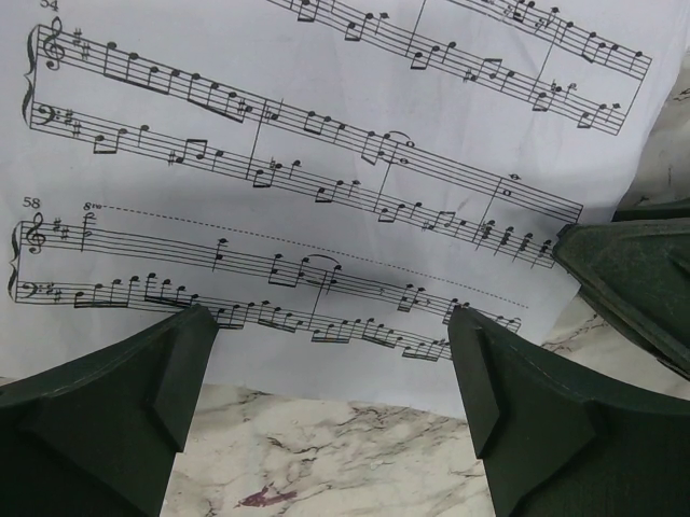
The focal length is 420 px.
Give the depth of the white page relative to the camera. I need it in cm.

15 centimeters

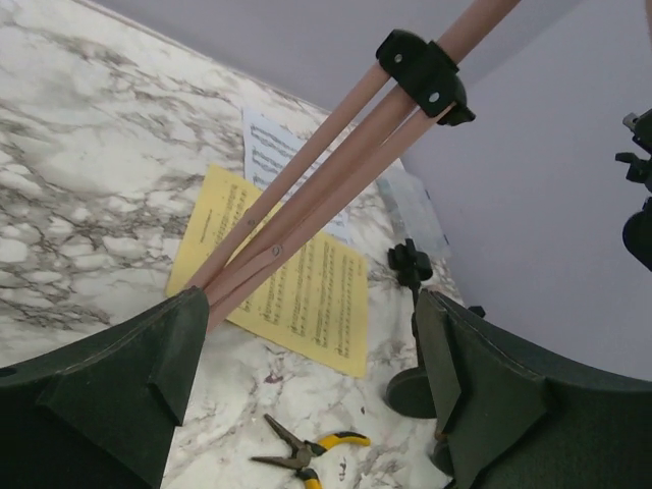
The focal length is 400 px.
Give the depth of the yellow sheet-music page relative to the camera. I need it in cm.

53 centimeters

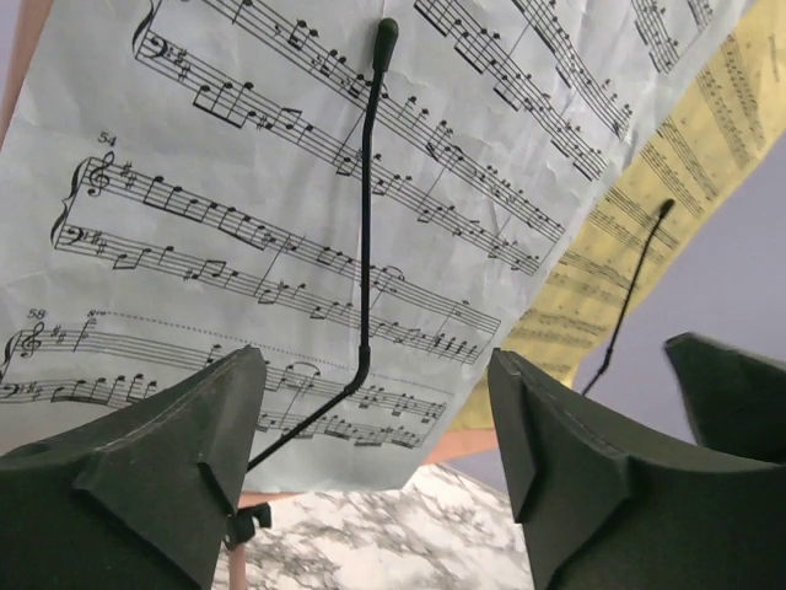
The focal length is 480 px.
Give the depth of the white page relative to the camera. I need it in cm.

15 centimeters

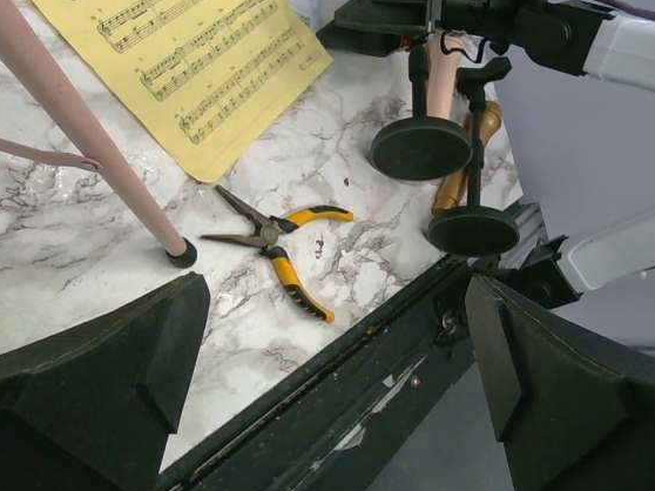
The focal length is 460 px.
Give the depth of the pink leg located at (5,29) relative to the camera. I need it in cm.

13 centimeters

